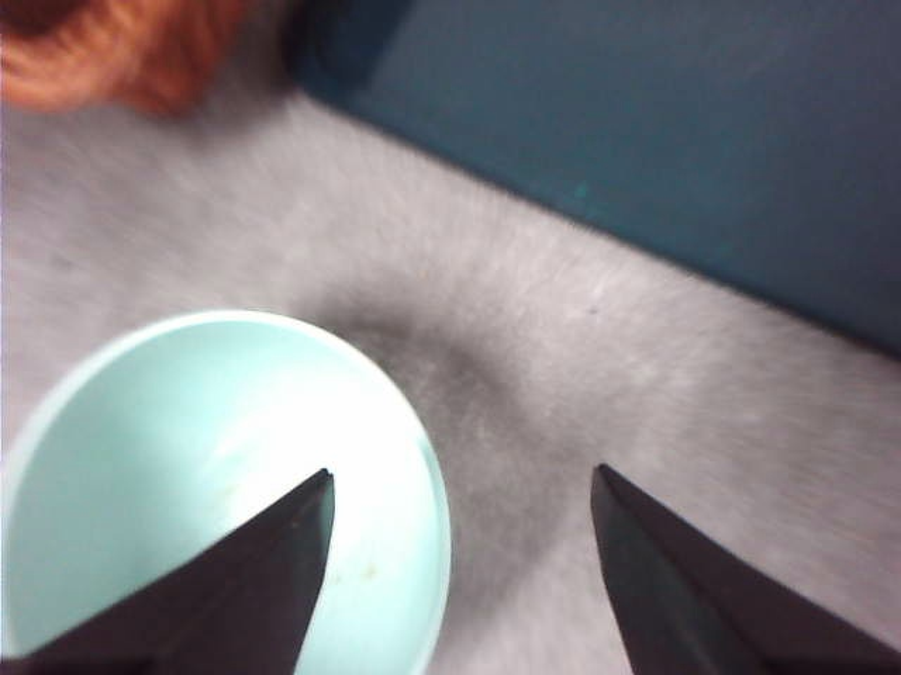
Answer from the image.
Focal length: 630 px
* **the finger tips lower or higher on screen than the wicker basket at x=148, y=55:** lower
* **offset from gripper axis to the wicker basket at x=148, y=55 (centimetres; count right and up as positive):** -10, 8
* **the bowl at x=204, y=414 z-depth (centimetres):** 20
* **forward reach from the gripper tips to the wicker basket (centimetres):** 11
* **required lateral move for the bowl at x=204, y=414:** left
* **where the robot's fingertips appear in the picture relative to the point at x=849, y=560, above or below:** above
